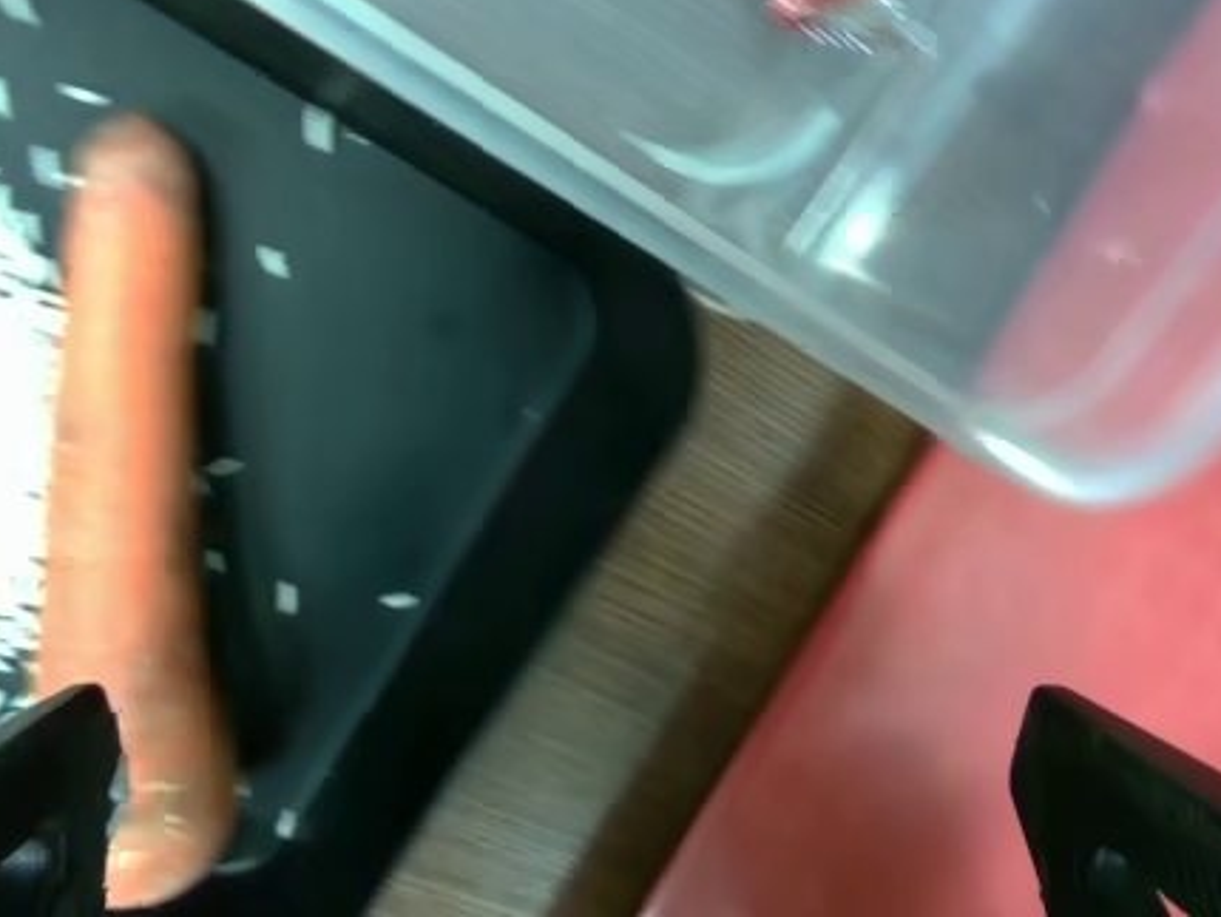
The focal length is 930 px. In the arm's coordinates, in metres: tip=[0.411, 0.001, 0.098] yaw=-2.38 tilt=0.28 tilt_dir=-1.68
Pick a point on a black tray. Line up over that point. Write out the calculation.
Black tray: at (450, 379)
Spot straight below the gripper: (466, 431)
Error right in the picture: about -0.003 m
Error up in the picture: about 0.011 m
Picture right, in the arm's axes = (cos(yaw), sin(yaw)) = (cos(-2.38), sin(-2.38)) = (-0.724, -0.690)
Picture up, in the arm's axes = (-sin(yaw), cos(yaw)) = (0.690, -0.724)
Move = error right * picture right + error up * picture up = -0.003 * (-0.724, -0.690) + 0.011 * (0.690, -0.724) = (0.010, -0.006) m
New position = tip + move = (0.411, 0.001) + (0.010, -0.006) = (0.421, -0.005) m
Distance to move = sqrt(0.010^2 + (-0.006)^2) = 0.012 m
Lined up before moving (within 0.02 m)? 0.012 < 0.02, so yes
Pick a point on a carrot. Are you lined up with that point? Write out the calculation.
Carrot: at (123, 591)
Spot straight below the gripper: (466, 431)
Error right in the picture: about -0.063 m
Error up in the picture: about -0.018 m
Picture right, in the arm's axes = (cos(yaw), sin(yaw)) = (cos(-2.38), sin(-2.38)) = (-0.724, -0.690)
Picture up, in the arm's axes = (-sin(yaw), cos(yaw)) = (0.690, -0.724)
Move = error right * picture right + error up * picture up = -0.063 * (-0.724, -0.690) + (-0.018) * (0.690, -0.724) = (0.033, 0.057) m
New position = tip + move = (0.411, 0.001) + (0.033, 0.057) = (0.444, 0.058) m
Distance to move = sqrt(0.033^2 + 0.057^2) = 0.066 m
Lined up (within 0.02 m)? 0.066 >= 0.02, so no
